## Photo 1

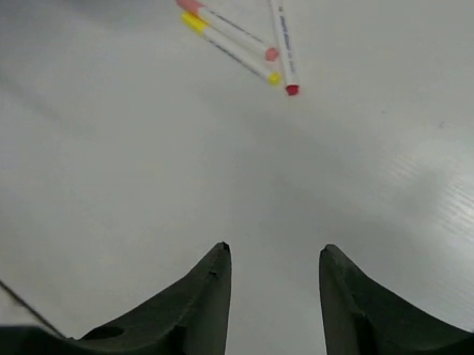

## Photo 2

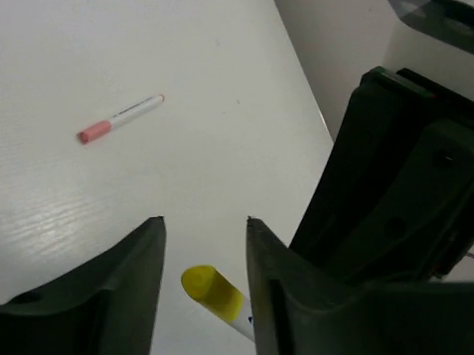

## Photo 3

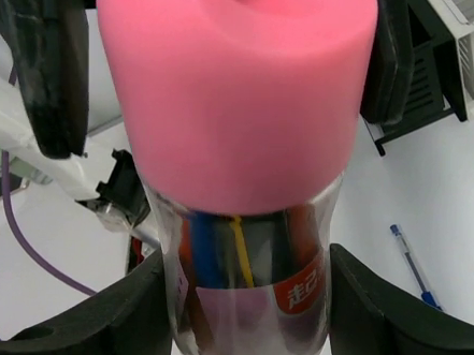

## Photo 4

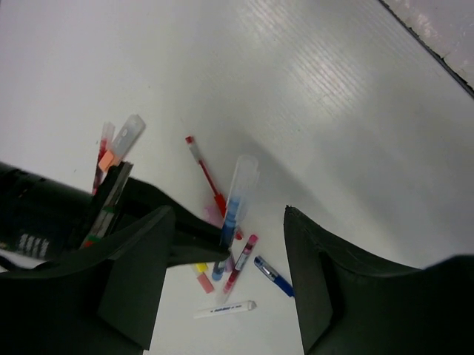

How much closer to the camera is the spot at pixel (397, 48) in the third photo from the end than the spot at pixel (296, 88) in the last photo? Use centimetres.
13.0
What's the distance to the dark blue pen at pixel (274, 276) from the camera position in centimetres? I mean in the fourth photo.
37.5
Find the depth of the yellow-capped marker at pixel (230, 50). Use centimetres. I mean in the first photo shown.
40.8
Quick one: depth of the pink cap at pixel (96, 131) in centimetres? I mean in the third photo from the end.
36.0
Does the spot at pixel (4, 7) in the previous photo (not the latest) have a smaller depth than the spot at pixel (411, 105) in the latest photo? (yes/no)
yes
